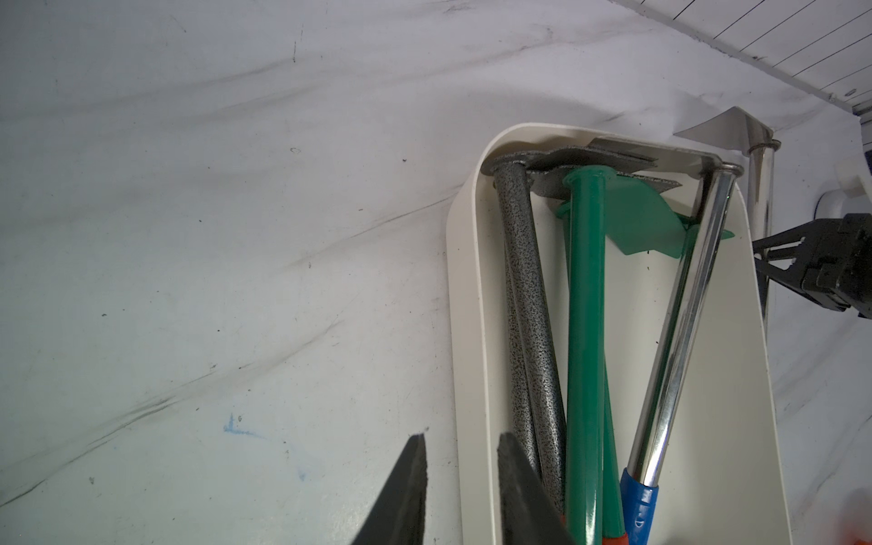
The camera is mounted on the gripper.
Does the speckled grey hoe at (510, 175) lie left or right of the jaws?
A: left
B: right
B
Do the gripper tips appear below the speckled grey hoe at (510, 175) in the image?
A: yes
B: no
A
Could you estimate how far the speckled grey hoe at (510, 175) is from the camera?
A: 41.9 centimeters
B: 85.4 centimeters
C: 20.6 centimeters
C
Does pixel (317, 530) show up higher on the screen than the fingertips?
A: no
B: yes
A
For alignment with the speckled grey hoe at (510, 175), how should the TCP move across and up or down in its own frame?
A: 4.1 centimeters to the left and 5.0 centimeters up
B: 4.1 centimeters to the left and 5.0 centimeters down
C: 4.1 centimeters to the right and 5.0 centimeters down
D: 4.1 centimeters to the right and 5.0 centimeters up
D
